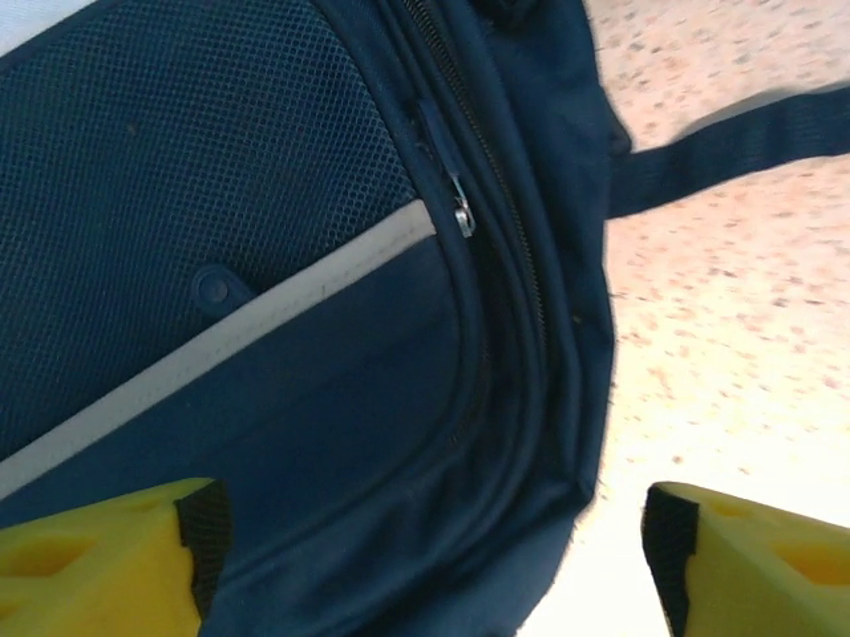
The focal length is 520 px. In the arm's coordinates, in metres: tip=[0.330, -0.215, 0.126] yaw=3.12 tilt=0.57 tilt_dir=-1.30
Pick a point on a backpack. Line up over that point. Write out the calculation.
Backpack: pixel (302, 226)
Spot straight below the gripper: (483, 433)
Offset right in the picture ≈ -0.041 m
Offset up in the picture ≈ 0.063 m
Picture right, in the arm's axes = (cos(yaw), sin(yaw)) = (cos(3.12), sin(3.12)) = (-1.000, 0.022)
Picture up, in the arm's axes = (-sin(yaw), cos(yaw)) = (-0.022, -1.000)
Move = offset right × picture right + offset up × picture up = -0.041 × (-1.000, 0.022) + 0.063 × (-0.022, -1.000) = (0.040, -0.064) m
Goal = tip + move = (0.330, -0.215) + (0.040, -0.064) = (0.370, -0.279) m
Distance to move = √(0.040² + (-0.064)²) = 0.075 m
Already lined up (within 0.02 m)? 0.075 ≥ 0.02, so no
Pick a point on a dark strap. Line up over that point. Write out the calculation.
Dark strap: pixel (798, 126)
Spot straight below the gripper: (483, 433)
Offset right in the picture ≈ 0.116 m
Offset up in the picture ≈ 0.112 m
Picture right, in the arm's axes = (cos(yaw), sin(yaw)) = (cos(3.12), sin(3.12)) = (-1.000, 0.022)
Picture up, in the arm's axes = (-sin(yaw), cos(yaw)) = (-0.022, -1.000)
Move = offset right × picture right + offset up × picture up = 0.116 × (-1.000, 0.022) + 0.112 × (-0.022, -1.000) = (-0.118, -0.109) m
Goal = tip + move = (0.330, -0.215) + (-0.118, -0.109) = (0.212, -0.324) m
Distance to move = √((-0.118)² + (-0.109)²) = 0.161 m
Already lined up (within 0.02 m)? 0.161 ≥ 0.02, so no
